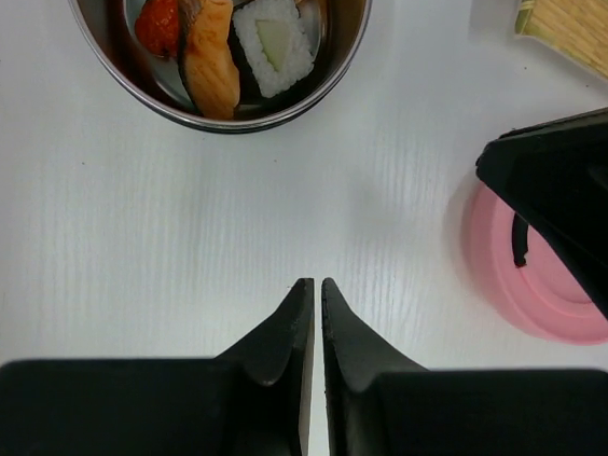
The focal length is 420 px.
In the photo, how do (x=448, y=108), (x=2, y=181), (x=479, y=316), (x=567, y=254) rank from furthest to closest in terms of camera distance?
(x=479, y=316) > (x=448, y=108) > (x=2, y=181) > (x=567, y=254)

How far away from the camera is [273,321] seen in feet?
0.352

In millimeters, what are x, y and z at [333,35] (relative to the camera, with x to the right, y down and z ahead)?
(15, -98, 215)

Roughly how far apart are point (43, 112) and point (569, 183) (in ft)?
0.770

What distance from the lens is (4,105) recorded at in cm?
21.4

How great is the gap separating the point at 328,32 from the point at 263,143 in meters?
0.067

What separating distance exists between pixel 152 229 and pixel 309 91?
4.47 inches

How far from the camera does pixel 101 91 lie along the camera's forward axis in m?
0.220

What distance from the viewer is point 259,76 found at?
192mm

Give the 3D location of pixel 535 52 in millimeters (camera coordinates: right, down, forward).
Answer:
(141, -108, 254)

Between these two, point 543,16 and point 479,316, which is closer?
point 543,16

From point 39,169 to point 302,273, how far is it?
0.152m

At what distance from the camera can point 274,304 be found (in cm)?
11.6

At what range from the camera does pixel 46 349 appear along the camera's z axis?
9.28 inches

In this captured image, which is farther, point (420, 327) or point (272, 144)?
point (420, 327)

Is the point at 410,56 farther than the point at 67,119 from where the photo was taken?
Yes

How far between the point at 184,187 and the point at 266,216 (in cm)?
4.8

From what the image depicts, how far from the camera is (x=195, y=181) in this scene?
0.234 meters

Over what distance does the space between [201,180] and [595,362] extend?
30.4 cm

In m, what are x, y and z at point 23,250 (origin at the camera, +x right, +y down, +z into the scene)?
(-0.150, 0.012, 0.226)

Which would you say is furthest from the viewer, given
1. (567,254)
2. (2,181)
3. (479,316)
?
(479,316)

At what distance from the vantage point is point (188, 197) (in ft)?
0.771

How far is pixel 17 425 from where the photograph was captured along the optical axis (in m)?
0.032
